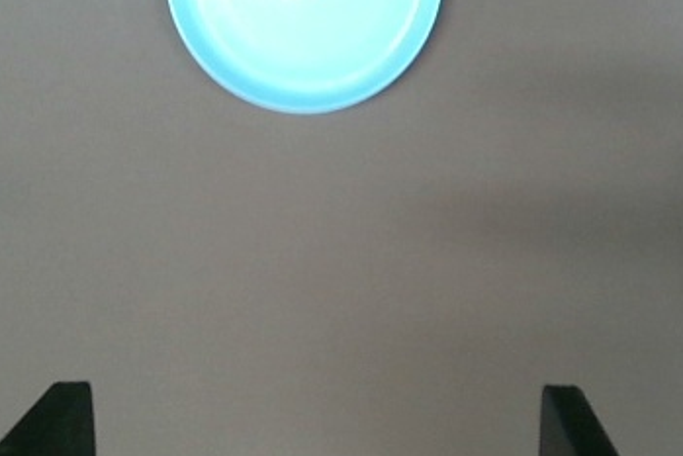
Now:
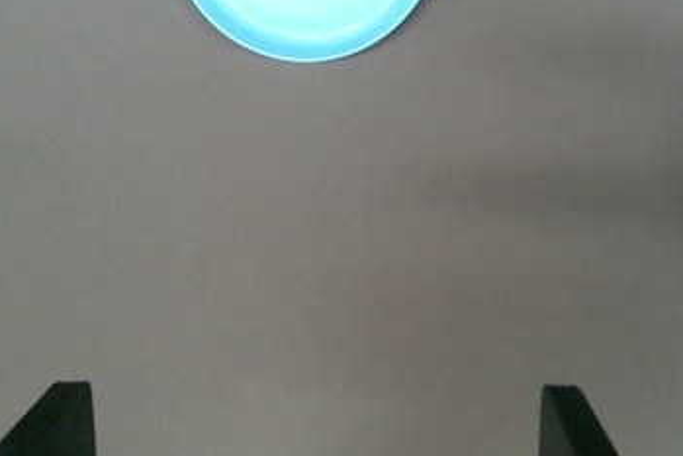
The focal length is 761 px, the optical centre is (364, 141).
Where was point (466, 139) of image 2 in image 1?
[470, 190]
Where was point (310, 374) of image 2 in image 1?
[310, 433]
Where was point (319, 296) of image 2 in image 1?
[320, 351]
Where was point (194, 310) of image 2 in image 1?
[191, 366]
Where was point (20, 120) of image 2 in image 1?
[14, 171]
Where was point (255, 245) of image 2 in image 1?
[253, 299]
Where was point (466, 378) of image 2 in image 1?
[473, 436]
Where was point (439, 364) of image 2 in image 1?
[444, 422]
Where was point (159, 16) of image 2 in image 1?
[156, 66]
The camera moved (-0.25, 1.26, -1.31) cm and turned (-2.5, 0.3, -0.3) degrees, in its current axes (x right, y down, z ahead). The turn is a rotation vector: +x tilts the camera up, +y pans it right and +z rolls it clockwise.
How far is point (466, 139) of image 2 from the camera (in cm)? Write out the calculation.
In image 1: (470, 190)
Lens distortion: small
Without the rotation = (470, 190) rotated by (2.5, -0.3, 0.3) degrees = (466, 157)
Parallax in y = 157 − 139 = 18 px
Pixels from centre = 157 − 141 = 16 px
Depth = (focal length × move down − pixels from centre × move ahead) / parallax = (761 × 1.26 − 16 × (-1.31)) / 18 = (958.86 − (-20.96)) / 18 = 979.82 / 18 = 54.4 cm
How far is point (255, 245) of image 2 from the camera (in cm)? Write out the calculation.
In image 1: (253, 299)
Lens distortion: small
Without the rotation = (253, 299) rotated by (2.5, -0.3, 0.3) degrees = (249, 264)
Parallax in y = 264 − 245 = 19 px
Pixels from centre = 264 − 141 = 123 px
Depth = (focal length × move down − pixels from centre × move ahead) / parallax = (761 × 1.26 − 123 × (-1.31)) / 19 = (958.86 − (-161.13)) / 19 = 1119.99 / 19 = 58.9 cm
